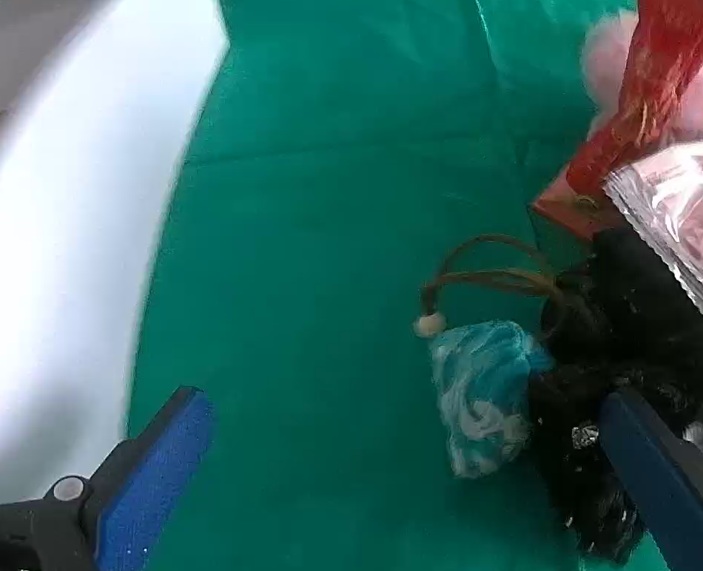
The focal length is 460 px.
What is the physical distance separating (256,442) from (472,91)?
211mm

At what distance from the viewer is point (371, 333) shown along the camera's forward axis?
0.569 feet

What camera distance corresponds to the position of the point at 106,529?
61 millimetres

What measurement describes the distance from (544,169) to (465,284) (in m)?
0.08

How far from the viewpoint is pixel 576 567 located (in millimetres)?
120

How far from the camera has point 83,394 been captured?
152mm

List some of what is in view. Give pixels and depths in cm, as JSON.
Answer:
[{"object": "green tablecloth", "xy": [339, 164], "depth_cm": 21.7}, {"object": "black beaded garment", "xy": [619, 335], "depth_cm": 13.4}, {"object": "blue-white pouch", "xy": [482, 393], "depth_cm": 12.4}, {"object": "red bag", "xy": [664, 62], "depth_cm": 11.0}, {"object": "white open box", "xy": [27, 194], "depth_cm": 12.5}]

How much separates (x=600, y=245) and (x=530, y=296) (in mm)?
36

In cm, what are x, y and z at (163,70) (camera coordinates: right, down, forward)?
(-10.6, -11.5, 21.5)

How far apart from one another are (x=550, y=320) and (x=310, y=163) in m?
0.14

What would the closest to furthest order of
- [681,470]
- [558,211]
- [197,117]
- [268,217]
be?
[681,470], [558,211], [268,217], [197,117]

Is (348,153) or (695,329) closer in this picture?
(695,329)

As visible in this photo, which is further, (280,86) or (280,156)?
(280,86)

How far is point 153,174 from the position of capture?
214 millimetres

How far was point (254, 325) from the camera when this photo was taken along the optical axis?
181mm

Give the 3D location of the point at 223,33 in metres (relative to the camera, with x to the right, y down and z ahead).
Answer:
(-0.099, -0.182, 0.290)

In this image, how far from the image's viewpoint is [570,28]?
0.868 ft

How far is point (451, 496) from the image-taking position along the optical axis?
140 mm
